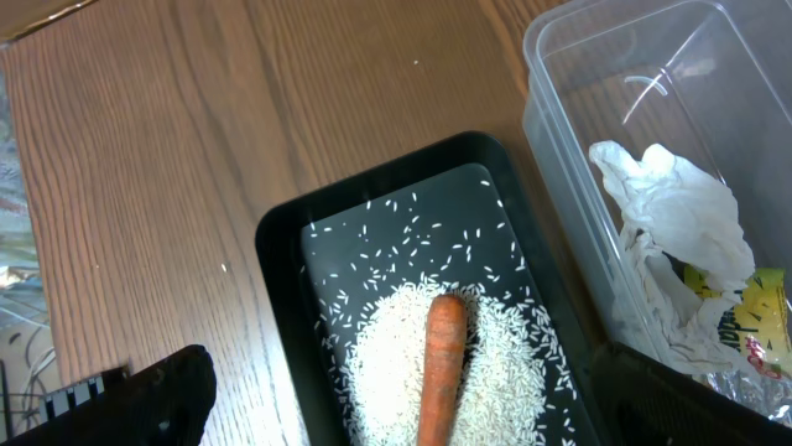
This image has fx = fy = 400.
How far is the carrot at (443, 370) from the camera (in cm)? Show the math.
Real size ≈ 2.4 cm
Endpoints: (424, 369), (460, 372)
Size in the image = √((460 − 424)² + (372 − 369)²) = 36 px
Distance from the camera = focal length × real size ÷ size in the image = 400 × 2.4 ÷ 36 = 26.7 cm
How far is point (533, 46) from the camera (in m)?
0.21
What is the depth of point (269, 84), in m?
0.35
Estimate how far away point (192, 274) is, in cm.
33.6
